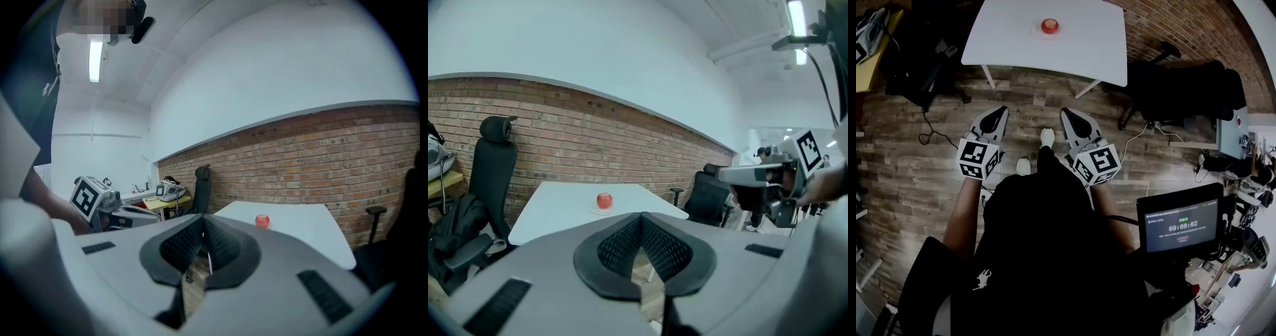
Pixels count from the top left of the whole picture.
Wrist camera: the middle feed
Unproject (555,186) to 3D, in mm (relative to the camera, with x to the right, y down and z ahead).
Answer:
(-547, 127, 689)

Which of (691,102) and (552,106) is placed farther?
(691,102)

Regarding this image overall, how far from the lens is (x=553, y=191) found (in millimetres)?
625

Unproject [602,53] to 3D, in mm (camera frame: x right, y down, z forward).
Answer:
(-259, -802, 594)

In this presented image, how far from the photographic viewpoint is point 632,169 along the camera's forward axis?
1.054 meters

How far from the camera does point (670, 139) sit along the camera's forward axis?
121.9 centimetres

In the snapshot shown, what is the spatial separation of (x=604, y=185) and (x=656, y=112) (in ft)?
2.460

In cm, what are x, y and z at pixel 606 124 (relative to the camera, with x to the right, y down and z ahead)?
(-24.9, -34.2, 86.5)

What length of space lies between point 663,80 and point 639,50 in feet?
1.090

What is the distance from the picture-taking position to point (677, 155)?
1.320 metres

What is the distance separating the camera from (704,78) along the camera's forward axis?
1180mm

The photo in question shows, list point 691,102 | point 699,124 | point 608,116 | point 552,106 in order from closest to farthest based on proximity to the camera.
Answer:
point 552,106 → point 608,116 → point 691,102 → point 699,124

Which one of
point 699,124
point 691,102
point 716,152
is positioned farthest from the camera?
point 716,152

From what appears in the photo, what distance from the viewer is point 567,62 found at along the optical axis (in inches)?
20.10

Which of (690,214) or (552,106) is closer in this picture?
(552,106)

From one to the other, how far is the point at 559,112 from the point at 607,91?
1.206 ft

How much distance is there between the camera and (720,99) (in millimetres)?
1461

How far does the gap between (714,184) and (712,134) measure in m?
0.709

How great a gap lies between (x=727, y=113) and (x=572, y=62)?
229.7cm

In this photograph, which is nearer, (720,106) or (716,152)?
(720,106)

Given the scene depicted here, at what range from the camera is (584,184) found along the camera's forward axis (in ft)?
2.842

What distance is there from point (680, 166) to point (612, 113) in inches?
38.77

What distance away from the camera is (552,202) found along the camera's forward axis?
0.501 metres
